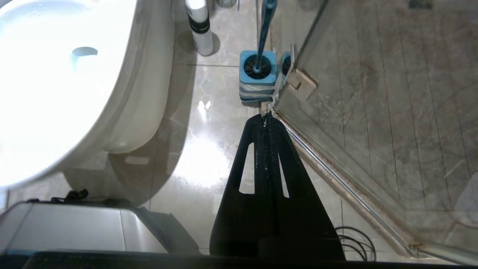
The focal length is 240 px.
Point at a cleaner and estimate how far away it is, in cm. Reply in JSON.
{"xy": [199, 13], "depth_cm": 66.8}
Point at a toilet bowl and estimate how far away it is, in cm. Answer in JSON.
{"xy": [87, 48], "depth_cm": 63.1}
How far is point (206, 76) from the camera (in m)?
0.86
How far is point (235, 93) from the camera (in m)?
0.85
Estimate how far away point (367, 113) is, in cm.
44.6
